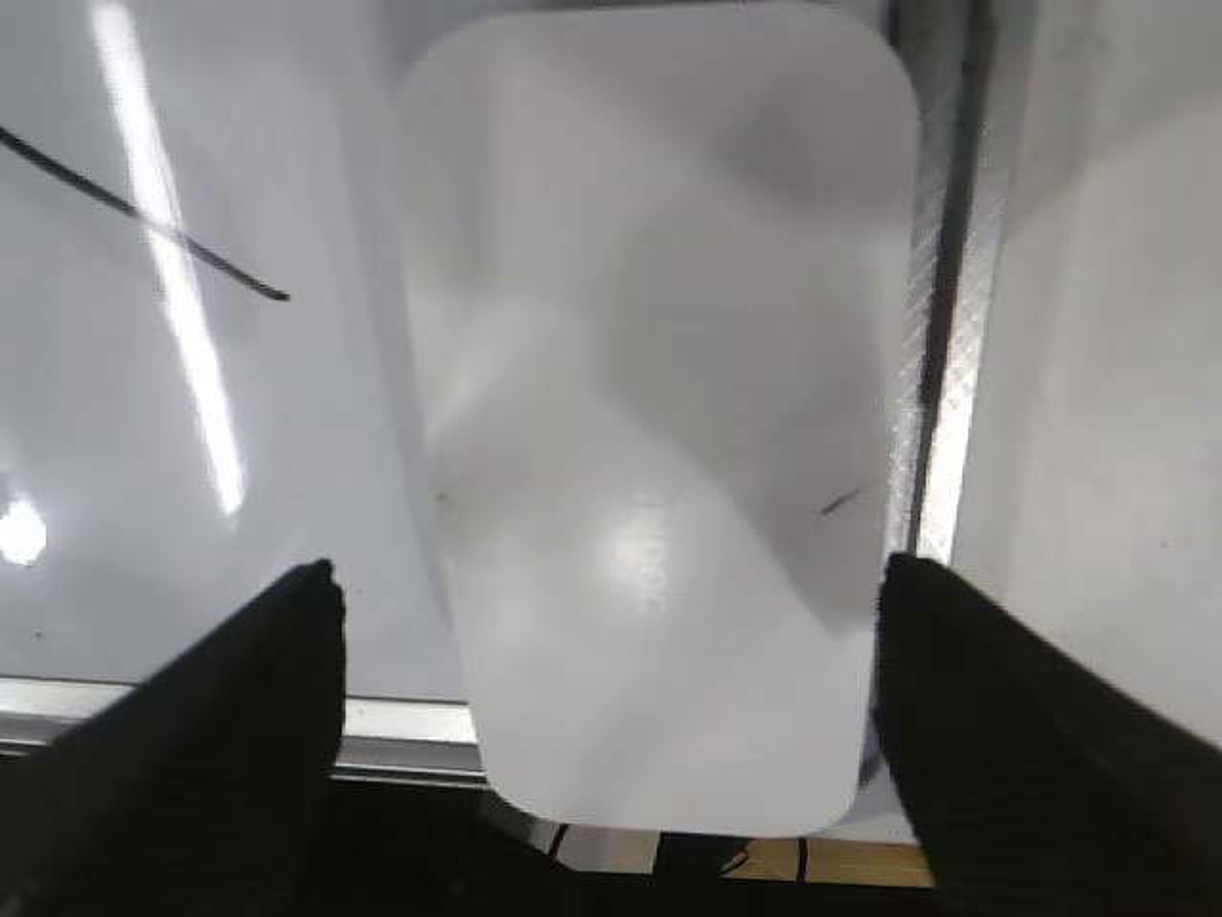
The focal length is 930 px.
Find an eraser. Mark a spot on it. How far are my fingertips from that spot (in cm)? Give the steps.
Where the fingertips would meet: pixel (606, 620), depth ≈ 12.1 cm
Eraser: pixel (659, 421), depth ≈ 12.1 cm
Forward = object depth - fingertip depth = 12.1 - 12.1 = 0.0 cm
Right of the fingertips ≈ 0.7 cm
Down from the fingertips ≈ -2.6 cm
Distance = √(forward² + right² + down²) = √(0.0² + 0.7² + (-2.6)²) = 2.7 cm
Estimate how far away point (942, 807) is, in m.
0.101
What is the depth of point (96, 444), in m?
0.171
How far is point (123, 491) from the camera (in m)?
0.175
